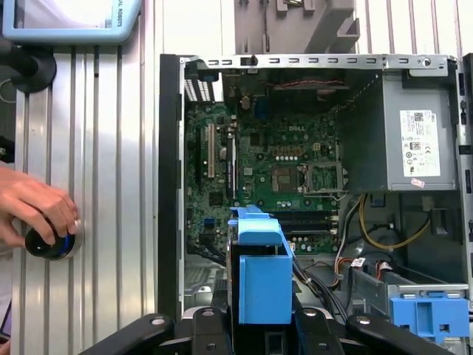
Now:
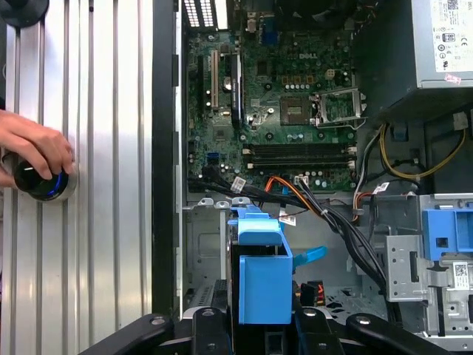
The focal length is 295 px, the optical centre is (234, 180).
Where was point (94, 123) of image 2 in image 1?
[99, 185]
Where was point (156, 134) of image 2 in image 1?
[161, 232]
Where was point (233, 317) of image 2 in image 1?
on the gripper
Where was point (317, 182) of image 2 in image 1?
[303, 246]
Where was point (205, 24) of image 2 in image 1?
[203, 99]
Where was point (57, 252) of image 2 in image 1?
[63, 305]
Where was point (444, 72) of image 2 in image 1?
[411, 177]
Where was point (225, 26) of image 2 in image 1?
[221, 99]
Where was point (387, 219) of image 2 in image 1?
[363, 293]
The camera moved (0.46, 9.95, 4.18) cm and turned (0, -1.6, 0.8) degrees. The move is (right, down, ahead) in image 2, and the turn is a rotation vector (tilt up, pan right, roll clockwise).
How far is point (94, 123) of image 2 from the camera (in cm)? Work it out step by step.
Match in image 1: (99, 185)
Lens distortion: small
Corrected for the turn = (99, 185) rotated by (0, 1.6, -0.8) degrees = (109, 187)
Shift in y = 187 − 123 = 64 px
Pixels from centre = 187 − 180 = 7 px
Depth = (focal length × move down − pixels from centre × move ahead) ÷ shift = (295 × 9.95 − 7 × 4.18) ÷ 64 = (2935.25 − 29.26) ÷ 64 = 2905.99 ÷ 64 = 45.4 cm
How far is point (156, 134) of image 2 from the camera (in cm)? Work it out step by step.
Match in image 1: (161, 232)
Lens distortion: small
Corrected for the turn = (161, 232) rotated by (0, 1.6, -0.8) degrees = (170, 233)
Shift in y = 233 − 134 = 99 px
Pixels from centre = 233 − 180 = 53 px
Depth = (focal length × move down − pixels from centre × move ahead) ÷ shift = (295 × 9.95 − 53 × 4.18) ÷ 99 = (2935.25 − 221.54) ÷ 99 = 2713.71 ÷ 99 = 27.4 cm
